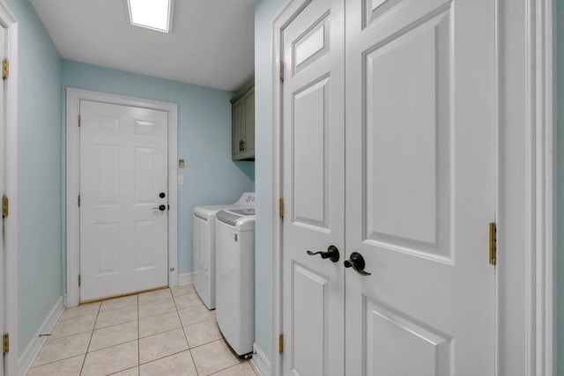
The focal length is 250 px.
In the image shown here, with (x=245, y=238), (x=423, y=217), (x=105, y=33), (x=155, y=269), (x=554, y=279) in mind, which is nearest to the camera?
(x=554, y=279)

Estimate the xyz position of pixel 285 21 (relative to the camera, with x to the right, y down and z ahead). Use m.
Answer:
(0.02, -0.88, 1.33)

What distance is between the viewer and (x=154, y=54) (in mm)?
2332

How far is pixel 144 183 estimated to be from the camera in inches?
110

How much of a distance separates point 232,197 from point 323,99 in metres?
2.39

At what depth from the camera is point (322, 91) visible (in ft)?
3.63

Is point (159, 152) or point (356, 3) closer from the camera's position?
point (356, 3)

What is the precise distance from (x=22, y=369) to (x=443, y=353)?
229 cm

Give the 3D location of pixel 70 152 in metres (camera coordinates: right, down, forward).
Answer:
(-2.04, -0.34, 2.44)

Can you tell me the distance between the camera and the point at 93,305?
8.17 feet

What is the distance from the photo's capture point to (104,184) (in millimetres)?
2611

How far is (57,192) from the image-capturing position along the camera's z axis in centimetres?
232

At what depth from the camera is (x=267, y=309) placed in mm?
1519

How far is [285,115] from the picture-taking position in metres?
1.36

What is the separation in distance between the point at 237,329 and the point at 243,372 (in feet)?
0.81

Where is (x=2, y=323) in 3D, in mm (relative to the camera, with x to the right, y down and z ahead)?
(-1495, 725, 1350)

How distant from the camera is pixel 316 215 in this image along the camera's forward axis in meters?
1.15

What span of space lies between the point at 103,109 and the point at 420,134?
9.78 feet

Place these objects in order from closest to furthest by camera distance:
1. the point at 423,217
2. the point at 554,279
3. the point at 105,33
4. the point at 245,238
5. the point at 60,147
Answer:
the point at 554,279
the point at 423,217
the point at 245,238
the point at 105,33
the point at 60,147

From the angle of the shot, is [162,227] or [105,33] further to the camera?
[162,227]

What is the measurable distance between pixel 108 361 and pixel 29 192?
1.24 metres

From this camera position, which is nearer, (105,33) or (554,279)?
(554,279)

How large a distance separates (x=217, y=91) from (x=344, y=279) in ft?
9.46
